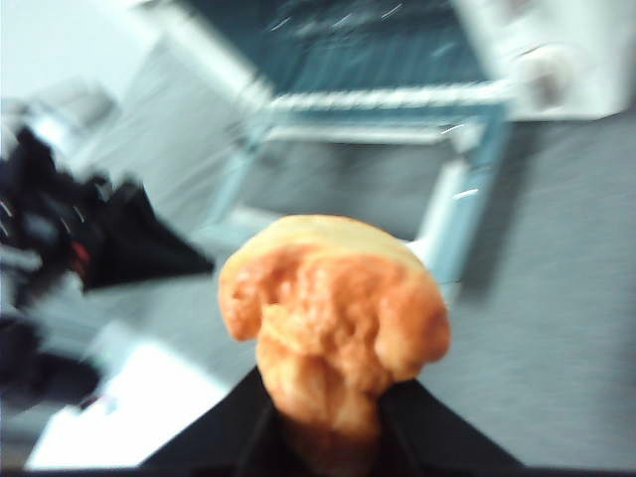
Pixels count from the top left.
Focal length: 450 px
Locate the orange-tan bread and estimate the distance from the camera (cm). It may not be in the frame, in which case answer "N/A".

(333, 313), 7.8 centimetres

